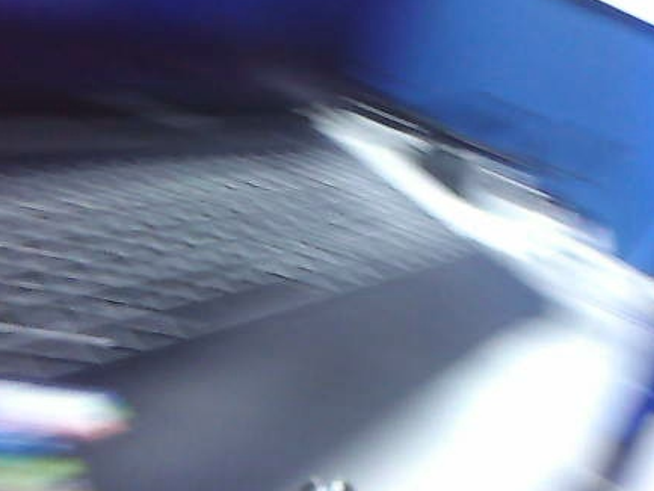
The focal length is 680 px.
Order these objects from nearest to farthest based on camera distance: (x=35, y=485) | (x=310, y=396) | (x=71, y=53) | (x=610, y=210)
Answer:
(x=35, y=485), (x=310, y=396), (x=71, y=53), (x=610, y=210)

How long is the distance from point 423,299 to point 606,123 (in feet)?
1.641

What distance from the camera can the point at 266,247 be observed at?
0.332 m

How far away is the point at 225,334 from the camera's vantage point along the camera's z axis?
0.877ft

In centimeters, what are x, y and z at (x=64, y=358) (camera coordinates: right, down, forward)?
(-8.2, 3.5, 22.9)

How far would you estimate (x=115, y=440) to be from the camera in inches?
8.25

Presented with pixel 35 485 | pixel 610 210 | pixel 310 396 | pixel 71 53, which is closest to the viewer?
pixel 35 485

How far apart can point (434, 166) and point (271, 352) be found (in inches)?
13.73

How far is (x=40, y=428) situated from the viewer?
204 millimetres

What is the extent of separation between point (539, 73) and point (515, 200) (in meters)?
0.190

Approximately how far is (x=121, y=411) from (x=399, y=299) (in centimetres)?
15.5

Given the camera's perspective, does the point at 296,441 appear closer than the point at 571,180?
Yes

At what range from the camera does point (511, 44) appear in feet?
2.586

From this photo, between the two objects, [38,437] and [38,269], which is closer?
[38,437]

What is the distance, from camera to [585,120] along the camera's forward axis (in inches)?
29.57

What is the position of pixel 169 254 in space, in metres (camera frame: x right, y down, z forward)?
(-0.066, 0.004, 0.297)

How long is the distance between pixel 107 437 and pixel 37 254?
0.089 metres

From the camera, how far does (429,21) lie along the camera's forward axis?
2.774 feet

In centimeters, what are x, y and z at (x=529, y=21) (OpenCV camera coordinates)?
(23.5, -26.0, 77.0)

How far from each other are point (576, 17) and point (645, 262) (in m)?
0.286

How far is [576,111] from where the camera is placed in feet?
2.478

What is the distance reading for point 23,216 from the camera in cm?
28.3
